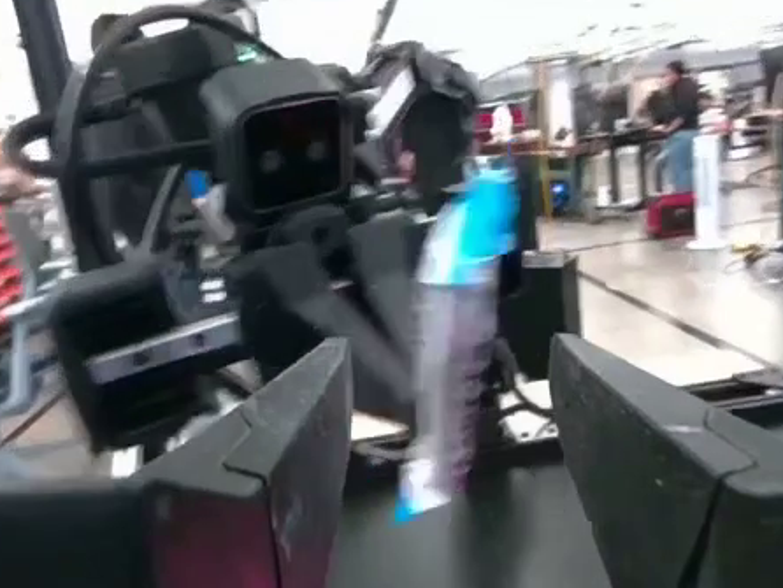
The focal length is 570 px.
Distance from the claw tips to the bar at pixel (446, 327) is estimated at 0.8 centimeters.
